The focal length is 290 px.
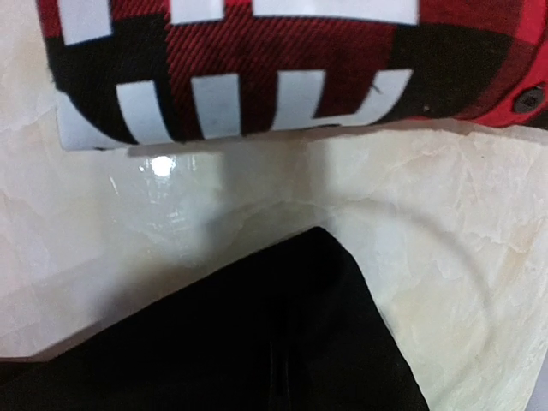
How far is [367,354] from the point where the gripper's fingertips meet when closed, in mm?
35

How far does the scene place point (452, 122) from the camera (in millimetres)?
112

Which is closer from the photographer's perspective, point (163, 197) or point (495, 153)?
point (163, 197)

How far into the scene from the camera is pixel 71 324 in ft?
0.293

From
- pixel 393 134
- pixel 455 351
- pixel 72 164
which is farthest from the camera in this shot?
pixel 455 351

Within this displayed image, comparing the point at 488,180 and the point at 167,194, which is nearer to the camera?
the point at 167,194

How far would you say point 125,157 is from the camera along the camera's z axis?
88 millimetres

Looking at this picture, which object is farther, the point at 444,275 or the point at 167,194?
the point at 444,275

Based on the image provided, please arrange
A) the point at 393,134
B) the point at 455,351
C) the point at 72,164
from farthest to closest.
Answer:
the point at 455,351
the point at 393,134
the point at 72,164

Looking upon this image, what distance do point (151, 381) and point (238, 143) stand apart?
0.301 ft

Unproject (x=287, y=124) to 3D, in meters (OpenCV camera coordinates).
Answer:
(0.003, -0.017, 0.062)

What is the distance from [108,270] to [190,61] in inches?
3.18

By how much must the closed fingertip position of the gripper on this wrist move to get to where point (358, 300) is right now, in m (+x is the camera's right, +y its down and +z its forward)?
(0.029, -0.018, 0.006)

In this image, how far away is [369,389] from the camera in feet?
0.321

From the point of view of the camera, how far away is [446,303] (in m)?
0.124

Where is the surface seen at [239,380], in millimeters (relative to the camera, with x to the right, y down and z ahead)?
(-13, 62, 90)

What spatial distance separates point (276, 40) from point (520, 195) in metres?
0.168

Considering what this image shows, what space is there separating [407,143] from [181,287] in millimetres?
102

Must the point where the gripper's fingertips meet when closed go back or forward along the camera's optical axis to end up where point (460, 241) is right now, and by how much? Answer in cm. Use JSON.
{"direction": "forward", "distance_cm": 2.8}

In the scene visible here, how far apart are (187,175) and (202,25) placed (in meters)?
0.059

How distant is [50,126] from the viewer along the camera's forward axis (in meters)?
0.080

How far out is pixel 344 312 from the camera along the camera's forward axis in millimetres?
95

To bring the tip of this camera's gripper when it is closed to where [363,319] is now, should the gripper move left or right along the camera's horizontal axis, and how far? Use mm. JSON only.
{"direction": "right", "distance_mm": 32}

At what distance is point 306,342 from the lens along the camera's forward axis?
9.1 cm

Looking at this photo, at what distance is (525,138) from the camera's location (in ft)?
0.414

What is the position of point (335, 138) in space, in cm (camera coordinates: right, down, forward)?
(2.1, -2.4, 10.2)

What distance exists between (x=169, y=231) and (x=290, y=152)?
1.94 inches
